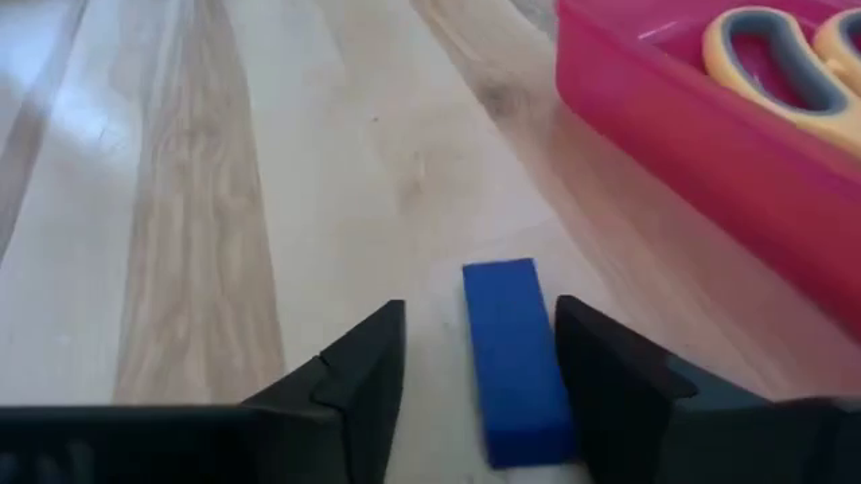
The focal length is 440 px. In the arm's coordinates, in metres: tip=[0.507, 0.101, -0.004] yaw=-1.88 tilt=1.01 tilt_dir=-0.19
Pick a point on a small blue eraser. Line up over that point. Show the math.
Small blue eraser: at (511, 356)
Where the gripper would land: (476, 318)
Error right in the image: about 0.009 m
Error up in the image: about -0.014 m
Image right, in the arm's axes = (cos(yaw), sin(yaw)) = (cos(-1.88), sin(-1.88)) = (-0.304, -0.953)
Image up, in the arm's axes = (-sin(yaw), cos(yaw)) = (0.953, -0.304)
Move = error right * image right + error up * image up = 0.009 * (-0.304, -0.953) + (-0.014) * (0.953, -0.304) = (-0.016, -0.004) m
Target = tip + move = (0.507, 0.101) + (-0.016, -0.004) = (0.491, 0.097) m
Length of the move = sqrt((-0.016)^2 + (-0.004)^2) = 0.016 m
Lined up already (within 0.02 m)? 0.016 < 0.02, so yes
